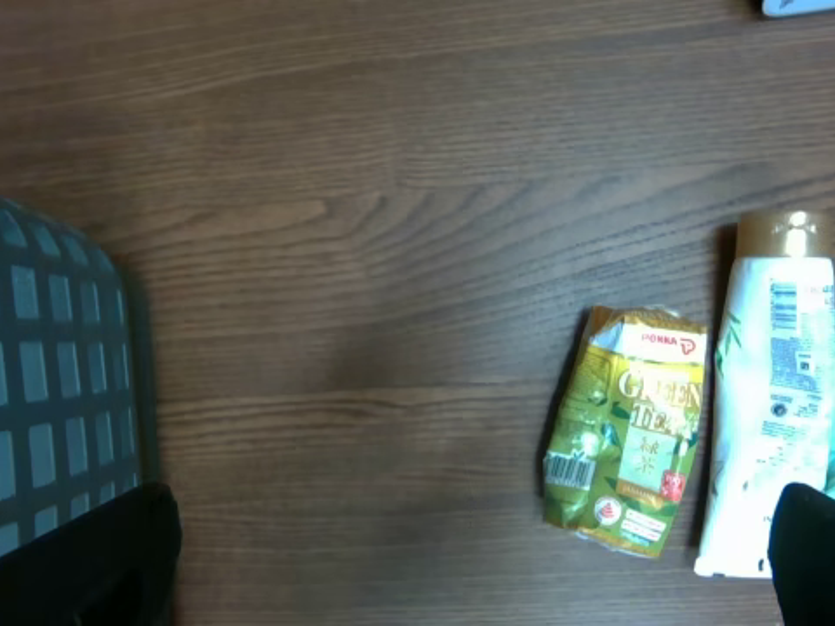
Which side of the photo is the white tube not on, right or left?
left
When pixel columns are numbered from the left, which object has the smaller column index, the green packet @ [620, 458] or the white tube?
the green packet
